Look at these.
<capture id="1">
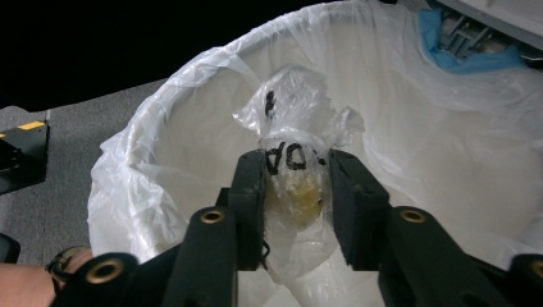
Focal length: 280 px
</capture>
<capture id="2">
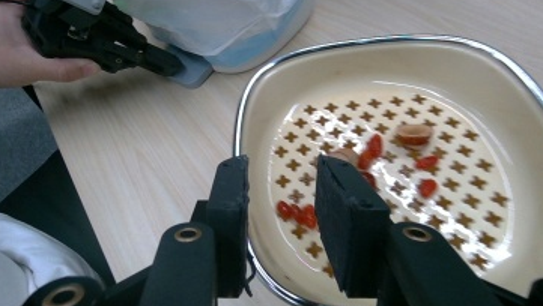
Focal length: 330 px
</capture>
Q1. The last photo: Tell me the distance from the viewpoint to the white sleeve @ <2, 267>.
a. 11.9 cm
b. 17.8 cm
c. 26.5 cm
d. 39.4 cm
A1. c. 26.5 cm

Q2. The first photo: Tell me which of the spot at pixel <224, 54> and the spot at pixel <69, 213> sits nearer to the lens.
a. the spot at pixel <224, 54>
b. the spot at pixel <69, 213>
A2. a. the spot at pixel <224, 54>

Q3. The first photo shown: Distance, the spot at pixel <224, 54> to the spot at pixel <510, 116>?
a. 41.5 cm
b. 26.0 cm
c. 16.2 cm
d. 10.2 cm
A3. c. 16.2 cm

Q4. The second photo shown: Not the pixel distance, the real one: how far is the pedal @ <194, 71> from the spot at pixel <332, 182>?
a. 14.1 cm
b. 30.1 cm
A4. b. 30.1 cm

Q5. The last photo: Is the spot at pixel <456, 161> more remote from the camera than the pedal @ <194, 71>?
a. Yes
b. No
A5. b. No

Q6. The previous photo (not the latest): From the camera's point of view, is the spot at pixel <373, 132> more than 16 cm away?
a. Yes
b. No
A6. a. Yes

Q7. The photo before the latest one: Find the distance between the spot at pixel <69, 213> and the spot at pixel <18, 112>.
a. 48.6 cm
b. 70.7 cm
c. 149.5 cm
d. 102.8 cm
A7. b. 70.7 cm

